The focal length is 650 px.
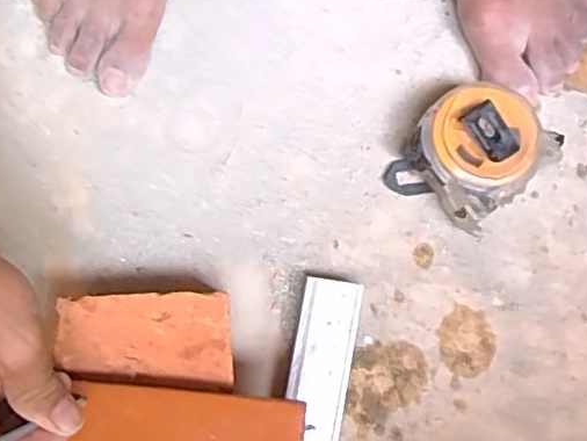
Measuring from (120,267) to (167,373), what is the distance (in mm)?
84

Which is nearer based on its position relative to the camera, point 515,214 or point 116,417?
point 116,417

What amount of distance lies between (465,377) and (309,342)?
10.1 cm

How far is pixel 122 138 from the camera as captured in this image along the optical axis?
1.359 ft

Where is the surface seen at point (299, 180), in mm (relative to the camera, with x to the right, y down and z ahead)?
(3, -27, 424)

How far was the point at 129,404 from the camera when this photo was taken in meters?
0.329

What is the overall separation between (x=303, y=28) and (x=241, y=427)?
261 millimetres

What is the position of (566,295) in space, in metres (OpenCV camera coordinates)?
(0.168, 0.045, 0.426)

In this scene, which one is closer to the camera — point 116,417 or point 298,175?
point 116,417

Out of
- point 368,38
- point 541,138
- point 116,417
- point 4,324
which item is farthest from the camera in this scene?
point 368,38

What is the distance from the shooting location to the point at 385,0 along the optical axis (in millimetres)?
450

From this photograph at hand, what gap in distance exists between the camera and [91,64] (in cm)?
41.1

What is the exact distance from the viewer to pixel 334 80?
43.6cm

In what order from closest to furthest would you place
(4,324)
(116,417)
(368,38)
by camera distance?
(4,324) < (116,417) < (368,38)

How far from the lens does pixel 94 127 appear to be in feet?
1.352

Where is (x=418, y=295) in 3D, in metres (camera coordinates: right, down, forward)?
(0.077, 0.046, 0.421)

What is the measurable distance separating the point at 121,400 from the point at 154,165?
0.505ft

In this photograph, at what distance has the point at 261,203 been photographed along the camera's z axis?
419mm

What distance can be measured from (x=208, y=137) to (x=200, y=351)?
0.143 m

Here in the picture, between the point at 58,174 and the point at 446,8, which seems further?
the point at 446,8

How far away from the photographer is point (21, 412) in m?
0.284

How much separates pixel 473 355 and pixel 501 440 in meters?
0.051

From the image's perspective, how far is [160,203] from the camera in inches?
16.20
